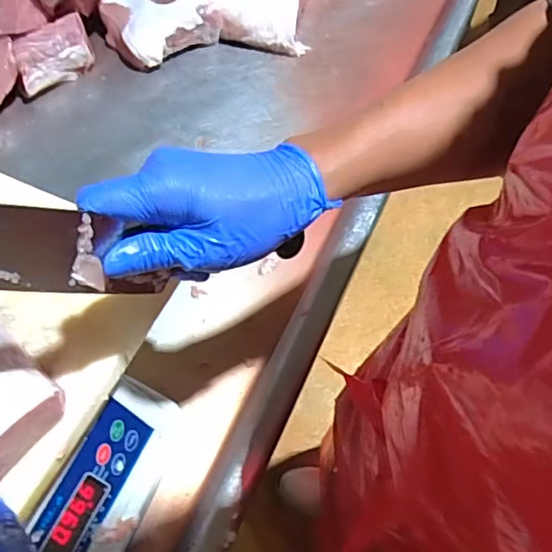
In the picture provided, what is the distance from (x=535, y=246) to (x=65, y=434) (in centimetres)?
32.6

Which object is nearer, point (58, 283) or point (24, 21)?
point (58, 283)

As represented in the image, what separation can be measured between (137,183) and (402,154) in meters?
0.16

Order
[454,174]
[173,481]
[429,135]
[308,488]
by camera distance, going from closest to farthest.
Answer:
[429,135]
[454,174]
[173,481]
[308,488]

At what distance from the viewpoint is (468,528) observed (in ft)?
0.83

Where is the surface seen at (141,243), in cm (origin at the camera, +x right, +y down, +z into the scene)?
(-7.6, -1.8, 31.4)

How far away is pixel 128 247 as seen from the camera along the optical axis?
31.4cm

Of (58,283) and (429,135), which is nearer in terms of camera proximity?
(58,283)

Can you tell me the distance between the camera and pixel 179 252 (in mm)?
314

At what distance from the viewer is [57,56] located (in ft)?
2.59

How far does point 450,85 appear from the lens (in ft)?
1.20

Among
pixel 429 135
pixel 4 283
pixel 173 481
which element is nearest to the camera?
pixel 4 283

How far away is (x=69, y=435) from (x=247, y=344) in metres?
0.26

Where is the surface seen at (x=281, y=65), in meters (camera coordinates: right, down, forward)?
(0.006, -0.314, 0.851)

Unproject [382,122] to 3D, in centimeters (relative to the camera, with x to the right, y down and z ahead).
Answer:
(6.2, -9.1, 34.6)

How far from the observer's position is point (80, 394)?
403 mm

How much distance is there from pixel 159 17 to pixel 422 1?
1.373 feet

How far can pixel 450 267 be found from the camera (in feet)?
1.00

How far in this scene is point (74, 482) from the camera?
1.451ft

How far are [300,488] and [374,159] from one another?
1.13m

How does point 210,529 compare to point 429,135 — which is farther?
point 210,529

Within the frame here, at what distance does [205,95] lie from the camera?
81.3 centimetres

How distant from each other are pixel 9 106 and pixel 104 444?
22.75 inches
